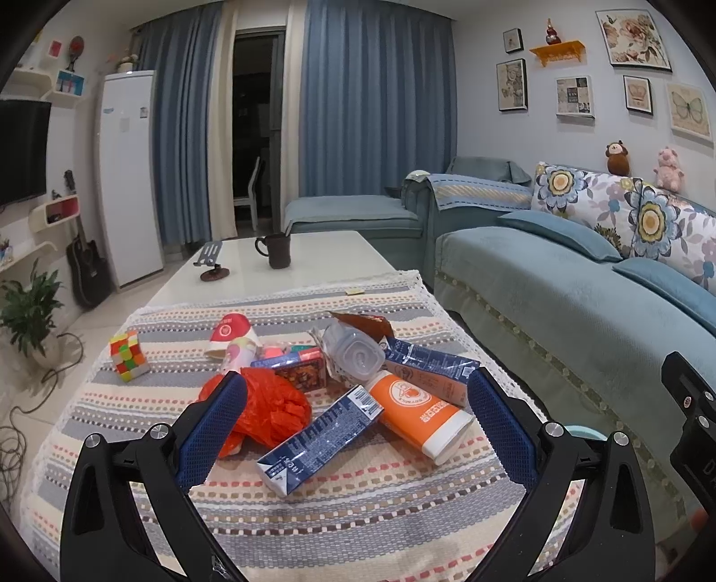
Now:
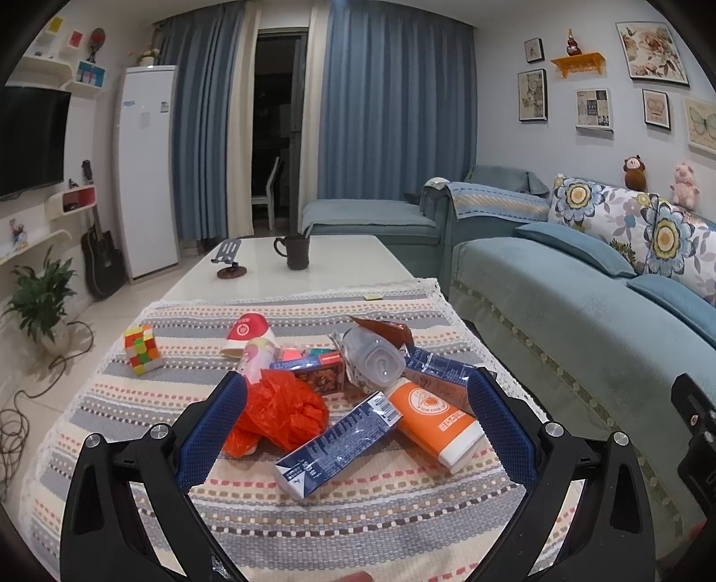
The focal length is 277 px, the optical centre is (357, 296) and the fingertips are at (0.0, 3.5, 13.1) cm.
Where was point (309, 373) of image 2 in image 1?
[290, 370]
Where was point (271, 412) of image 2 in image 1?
[251, 410]
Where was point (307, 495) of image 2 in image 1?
[290, 492]
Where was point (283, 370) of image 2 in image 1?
[263, 368]
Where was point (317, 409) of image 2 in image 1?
[298, 406]
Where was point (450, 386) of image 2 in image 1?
[432, 377]
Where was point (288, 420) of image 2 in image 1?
[269, 417]
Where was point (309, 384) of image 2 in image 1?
[291, 381]
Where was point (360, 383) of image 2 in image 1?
[341, 378]
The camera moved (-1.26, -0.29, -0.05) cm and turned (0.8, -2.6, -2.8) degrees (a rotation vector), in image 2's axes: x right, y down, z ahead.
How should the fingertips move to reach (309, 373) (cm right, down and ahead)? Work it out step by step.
In image 1: (290, 370)
Lens distortion: too large to triangulate
Estimated depth ≈ 31.8 cm
Right of the camera ≈ -5.7 cm
Down from the camera ≈ 9.2 cm
From the fingertips = (right, down, depth) − fingertips = (-5.7, 9.2, 31.8) − (0.0, 3.5, 13.1) = (-5.7, 5.7, 18.7) cm
Is that point where the fingertips would close? no
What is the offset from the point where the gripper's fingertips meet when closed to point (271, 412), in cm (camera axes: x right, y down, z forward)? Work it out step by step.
In image 1: (251, 410)
Lens distortion: too large to triangulate
Estimated depth ≈ 22.9 cm
Right of the camera ≈ -7.9 cm
Down from the camera ≈ 10.6 cm
From the fingertips = (right, down, depth) − fingertips = (-7.9, 10.6, 22.9) − (0.0, 3.5, 13.1) = (-7.9, 7.1, 9.8) cm
Is that point where the fingertips would close? no
